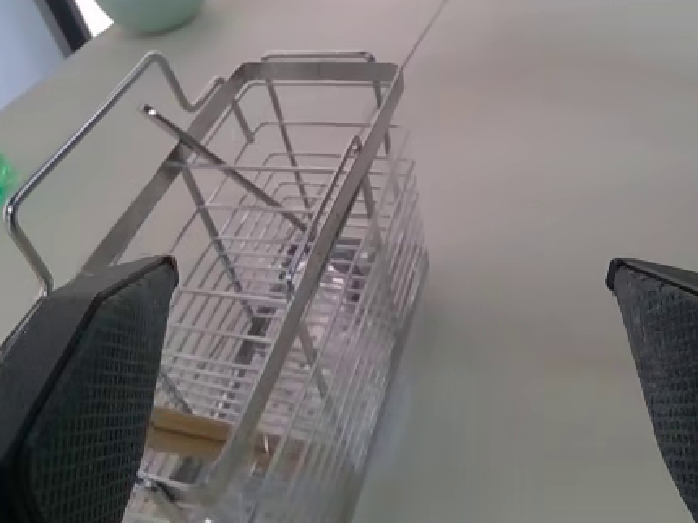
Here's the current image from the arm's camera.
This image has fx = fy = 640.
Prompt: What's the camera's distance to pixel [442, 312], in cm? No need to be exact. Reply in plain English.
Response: Seen from the camera, pixel [442, 312] lies at a depth of 35 centimeters.

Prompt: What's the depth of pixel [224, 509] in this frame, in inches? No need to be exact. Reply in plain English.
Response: The distance from the camera to pixel [224, 509] is 7 inches.

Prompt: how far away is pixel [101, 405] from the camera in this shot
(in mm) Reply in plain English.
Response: The camera is separated from pixel [101, 405] by 72 millimeters.

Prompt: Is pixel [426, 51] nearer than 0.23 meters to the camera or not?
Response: No.

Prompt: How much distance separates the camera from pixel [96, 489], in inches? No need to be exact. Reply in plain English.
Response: Pixel [96, 489] lies at roughly 3 inches from the camera.

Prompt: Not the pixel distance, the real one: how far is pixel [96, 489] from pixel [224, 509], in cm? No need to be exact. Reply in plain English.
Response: From pixel [96, 489] to pixel [224, 509] it is 12 centimeters.

